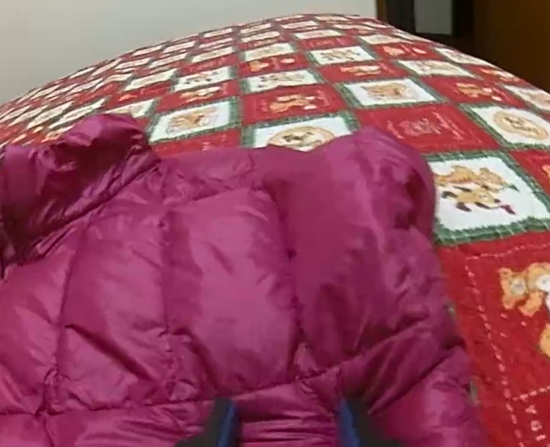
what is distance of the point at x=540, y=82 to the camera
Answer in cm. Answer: 177.7 cm, roughly.
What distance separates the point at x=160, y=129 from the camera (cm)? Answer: Approximately 36.7 cm.
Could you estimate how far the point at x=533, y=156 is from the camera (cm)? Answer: Roughly 24.4 cm from the viewpoint.
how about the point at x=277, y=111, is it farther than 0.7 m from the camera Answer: No.
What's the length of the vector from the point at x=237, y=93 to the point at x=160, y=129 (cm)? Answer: Looks like 10.2 cm.
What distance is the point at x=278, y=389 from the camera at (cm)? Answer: 11.4 cm from the camera.
